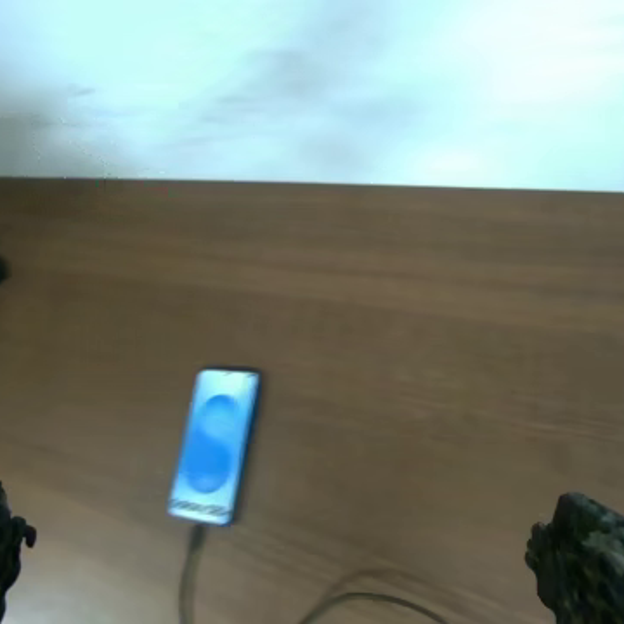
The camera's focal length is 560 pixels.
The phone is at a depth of 60.7 cm.
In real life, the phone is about 15.9 cm long.
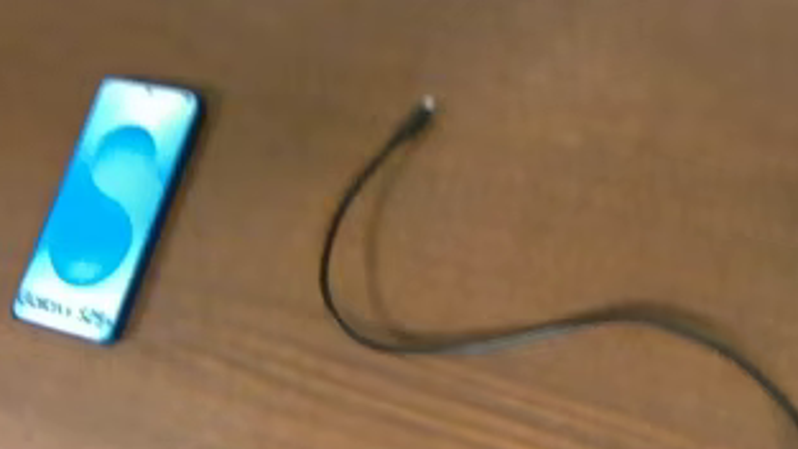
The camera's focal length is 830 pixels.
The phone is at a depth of 48.7 cm.
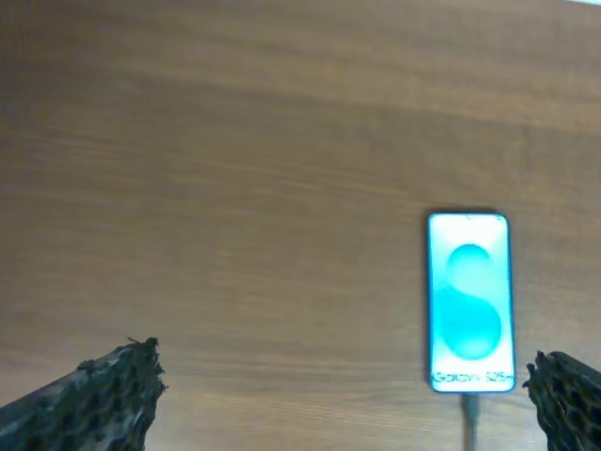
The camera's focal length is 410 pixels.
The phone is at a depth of 36.2 cm.
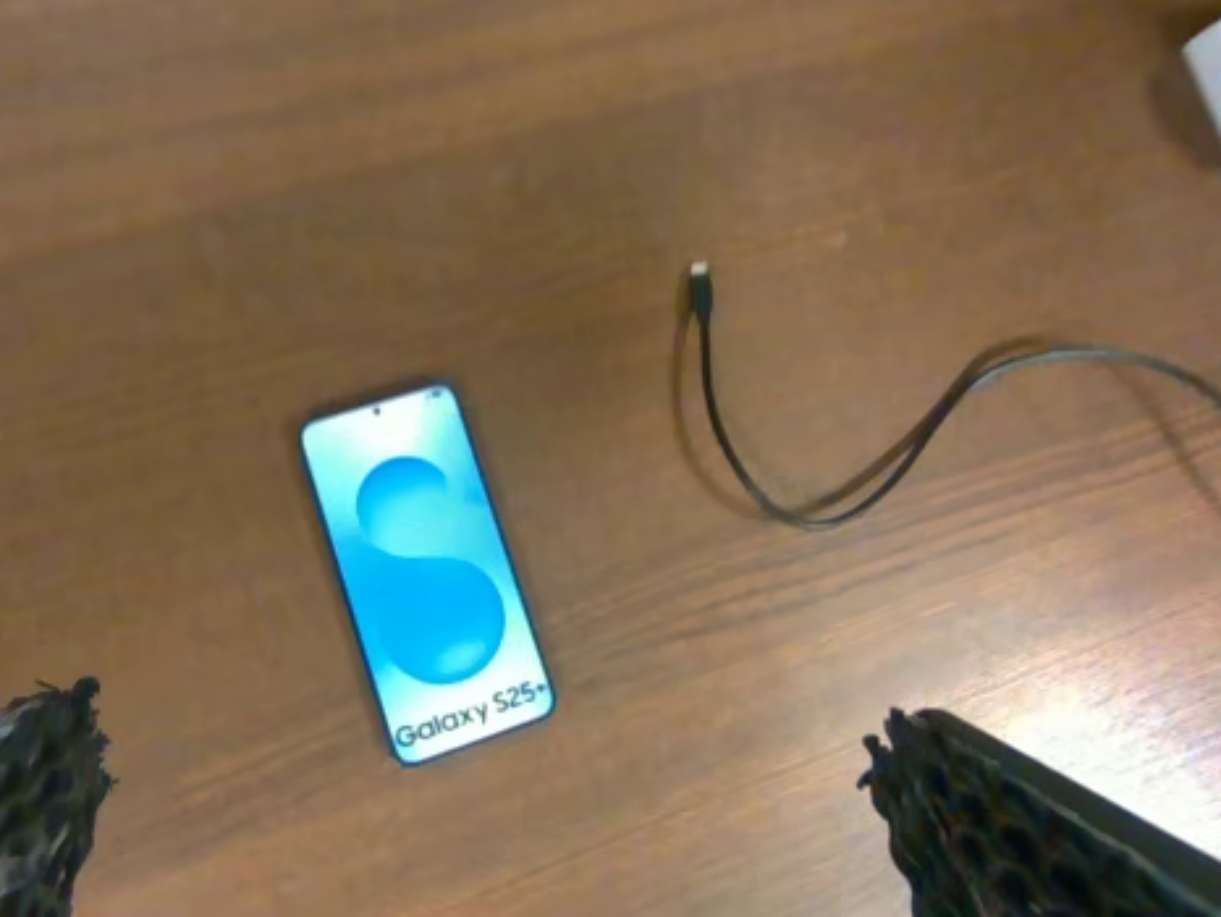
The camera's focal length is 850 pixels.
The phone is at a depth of 37.6 cm.
